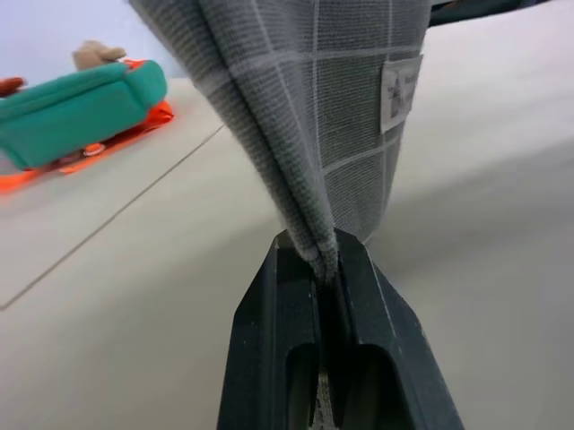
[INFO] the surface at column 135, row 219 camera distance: 30.3 centimetres
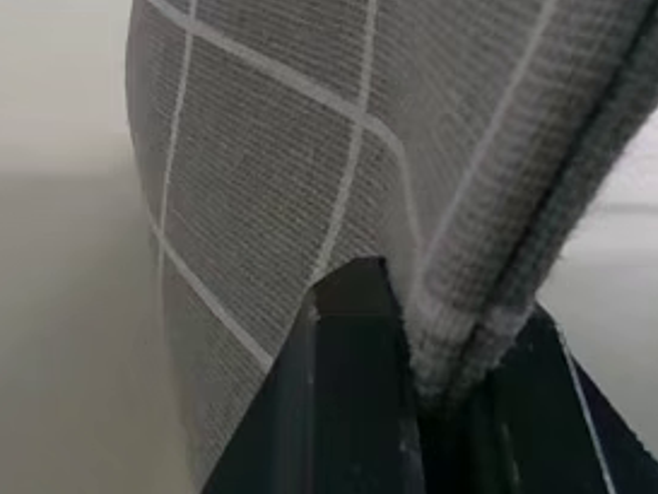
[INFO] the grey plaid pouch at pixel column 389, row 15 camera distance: 9.6 centimetres
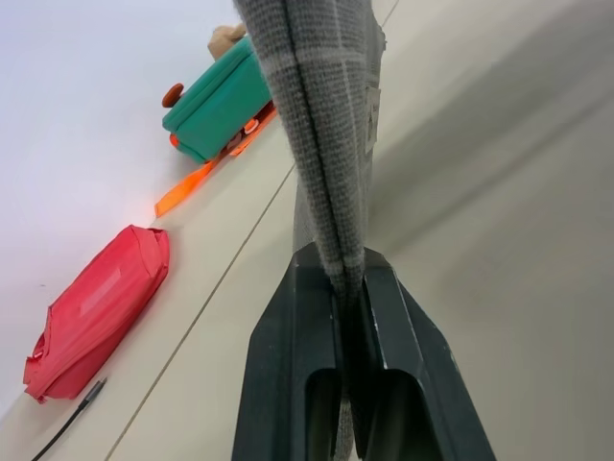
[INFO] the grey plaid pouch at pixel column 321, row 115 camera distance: 6.0 centimetres
